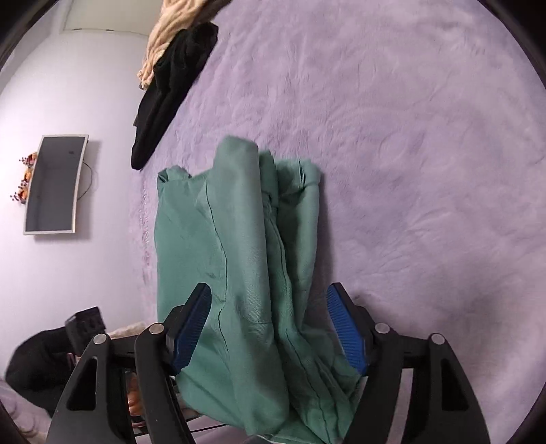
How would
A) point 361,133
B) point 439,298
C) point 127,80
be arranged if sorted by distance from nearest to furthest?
1. point 439,298
2. point 361,133
3. point 127,80

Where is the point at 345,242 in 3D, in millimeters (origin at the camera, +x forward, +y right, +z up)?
(130, 50, -6)

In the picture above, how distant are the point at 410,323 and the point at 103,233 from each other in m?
1.513

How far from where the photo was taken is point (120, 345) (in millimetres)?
63

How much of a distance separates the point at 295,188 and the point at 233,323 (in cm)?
10.0

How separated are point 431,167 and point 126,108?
6.451 feet

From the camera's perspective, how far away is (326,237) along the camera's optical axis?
0.139 metres

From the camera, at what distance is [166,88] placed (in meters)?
0.310

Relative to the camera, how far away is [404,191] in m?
0.102

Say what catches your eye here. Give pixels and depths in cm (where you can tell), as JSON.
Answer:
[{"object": "wall screen", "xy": [55, 184]}, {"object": "beige knit", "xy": [167, 30]}, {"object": "black garment", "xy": [170, 85], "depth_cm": 30.0}]

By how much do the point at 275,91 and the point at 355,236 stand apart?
155mm

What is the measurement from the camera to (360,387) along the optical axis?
109 millimetres

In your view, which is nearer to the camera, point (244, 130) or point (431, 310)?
point (431, 310)

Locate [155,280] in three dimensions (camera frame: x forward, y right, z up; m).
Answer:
(0.438, -0.269, -0.111)

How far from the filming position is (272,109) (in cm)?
17.5

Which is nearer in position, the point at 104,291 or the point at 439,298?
the point at 439,298

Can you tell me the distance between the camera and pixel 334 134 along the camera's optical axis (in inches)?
5.26

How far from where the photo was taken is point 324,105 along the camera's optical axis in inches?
5.40
